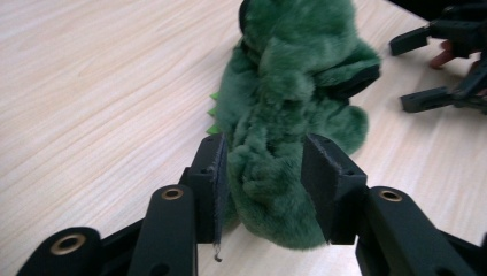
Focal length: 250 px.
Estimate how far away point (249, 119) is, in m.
0.21
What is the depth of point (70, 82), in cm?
24.1
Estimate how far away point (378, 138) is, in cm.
25.3
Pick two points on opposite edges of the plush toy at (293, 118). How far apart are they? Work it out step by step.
Actual size ≈ 14.3 cm
Endpoints: (216, 102), (366, 134)
Size in the image = √((366 − 216)² + (134 − 102)²) = 153 px
